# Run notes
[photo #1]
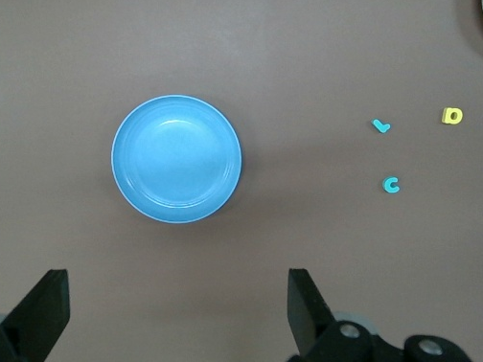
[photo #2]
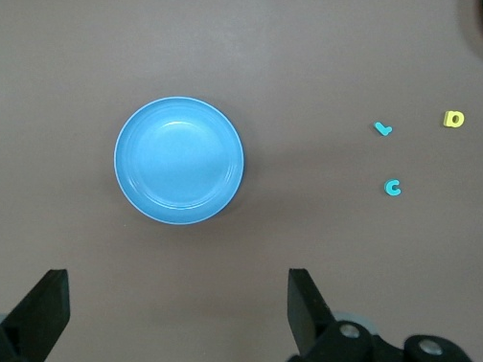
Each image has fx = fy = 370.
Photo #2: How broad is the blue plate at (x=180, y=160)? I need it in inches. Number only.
7.8
